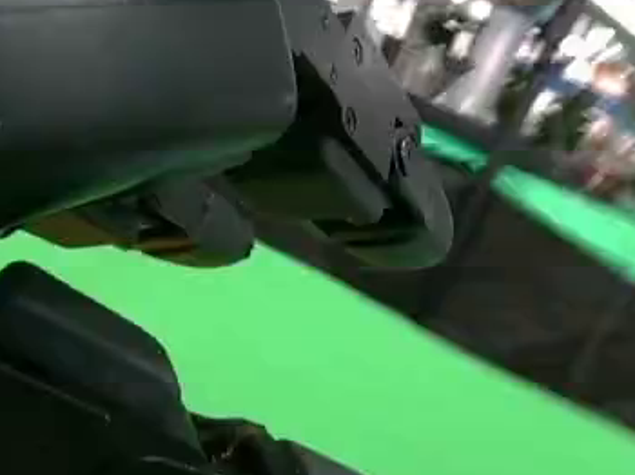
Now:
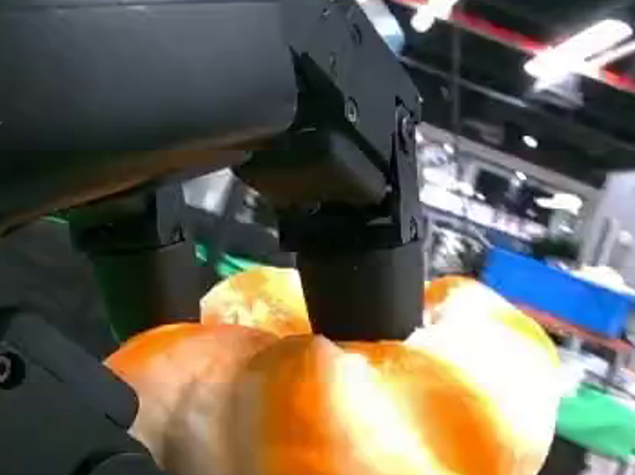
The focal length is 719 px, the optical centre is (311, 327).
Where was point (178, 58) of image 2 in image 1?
moved
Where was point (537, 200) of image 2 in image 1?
out of view
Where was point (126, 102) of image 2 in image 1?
on the gripper
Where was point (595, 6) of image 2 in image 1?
out of view
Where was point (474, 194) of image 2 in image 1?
out of view
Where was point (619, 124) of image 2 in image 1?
out of view
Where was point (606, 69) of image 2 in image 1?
out of view
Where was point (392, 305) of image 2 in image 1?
out of view
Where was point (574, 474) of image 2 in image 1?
out of view
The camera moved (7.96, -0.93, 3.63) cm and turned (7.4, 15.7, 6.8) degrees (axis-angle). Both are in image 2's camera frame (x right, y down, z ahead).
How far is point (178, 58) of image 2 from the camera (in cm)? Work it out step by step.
In image 1: it moved, so can't triangulate
Estimated depth ≈ 7.3 cm
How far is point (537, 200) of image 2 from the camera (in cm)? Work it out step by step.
In image 1: out of view, so can't triangulate
Estimated depth ≈ 576.4 cm
